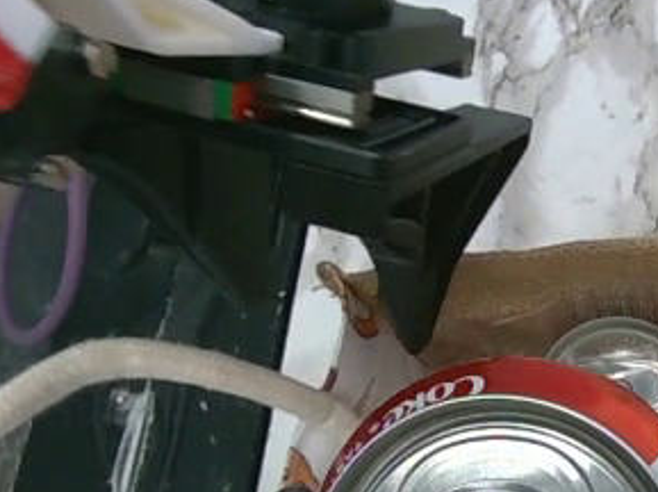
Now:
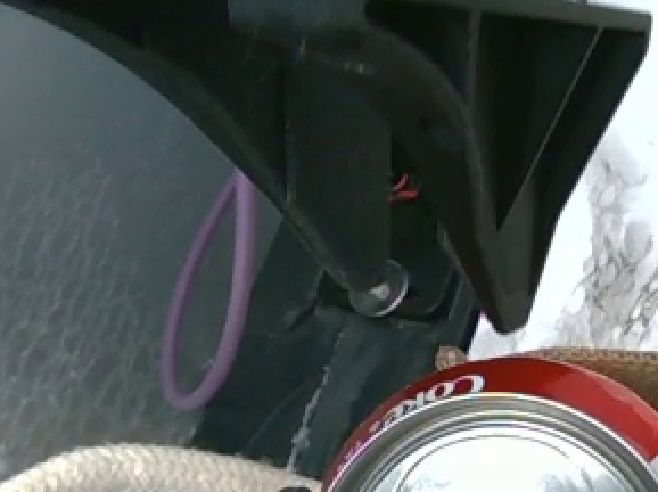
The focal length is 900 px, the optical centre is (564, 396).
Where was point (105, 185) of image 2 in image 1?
out of view
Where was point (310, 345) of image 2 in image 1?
[148, 281]
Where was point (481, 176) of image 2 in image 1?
moved
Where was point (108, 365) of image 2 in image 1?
out of view
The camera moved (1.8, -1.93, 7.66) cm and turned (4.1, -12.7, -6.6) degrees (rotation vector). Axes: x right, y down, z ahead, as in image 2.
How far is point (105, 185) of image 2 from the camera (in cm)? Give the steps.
Same point in image 1: out of view, so can't triangulate
Estimated depth ≈ 52.3 cm
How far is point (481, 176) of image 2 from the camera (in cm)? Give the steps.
Same point in image 1: it moved, so can't triangulate
Estimated depth ≈ 17.4 cm
